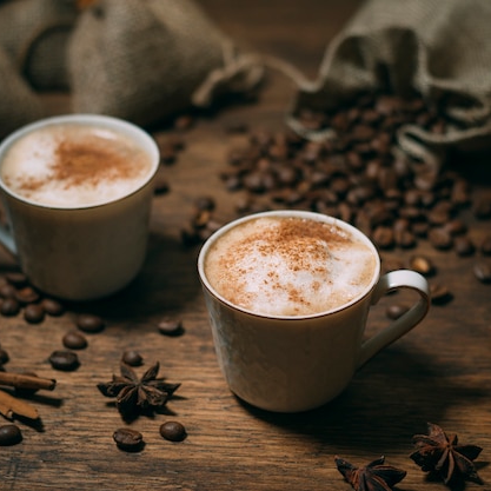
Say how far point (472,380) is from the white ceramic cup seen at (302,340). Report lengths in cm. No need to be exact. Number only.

10

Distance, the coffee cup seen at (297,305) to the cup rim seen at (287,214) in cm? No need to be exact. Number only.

6

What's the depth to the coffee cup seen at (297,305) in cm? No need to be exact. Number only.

51

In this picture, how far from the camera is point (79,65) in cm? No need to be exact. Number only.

76

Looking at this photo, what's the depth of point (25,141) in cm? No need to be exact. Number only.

63

